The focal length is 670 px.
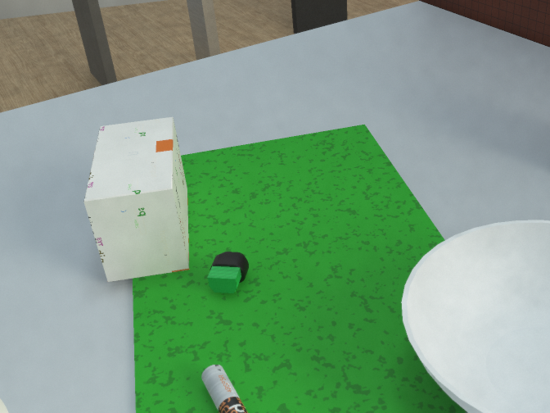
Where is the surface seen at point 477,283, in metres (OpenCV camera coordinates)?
(0.134, 0.051, 0.441)

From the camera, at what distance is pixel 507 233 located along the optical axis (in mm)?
444

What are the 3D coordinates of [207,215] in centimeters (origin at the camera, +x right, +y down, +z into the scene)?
(-5.8, 0.7, 58.1)

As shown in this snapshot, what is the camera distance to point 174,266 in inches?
20.31

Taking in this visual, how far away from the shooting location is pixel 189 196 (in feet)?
1.998

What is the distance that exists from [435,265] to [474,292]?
3.7 centimetres

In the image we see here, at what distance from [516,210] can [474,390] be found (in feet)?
0.688

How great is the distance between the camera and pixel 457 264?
1.434 feet

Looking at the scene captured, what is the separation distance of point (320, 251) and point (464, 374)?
162 millimetres

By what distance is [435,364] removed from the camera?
38.0cm

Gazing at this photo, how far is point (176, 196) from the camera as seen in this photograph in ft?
1.644

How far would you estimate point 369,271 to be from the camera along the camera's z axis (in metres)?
0.497

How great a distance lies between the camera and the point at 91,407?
0.420 metres

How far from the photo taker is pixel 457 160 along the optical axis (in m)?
0.624

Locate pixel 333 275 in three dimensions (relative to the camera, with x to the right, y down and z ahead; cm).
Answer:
(4.3, 5.1, 49.8)
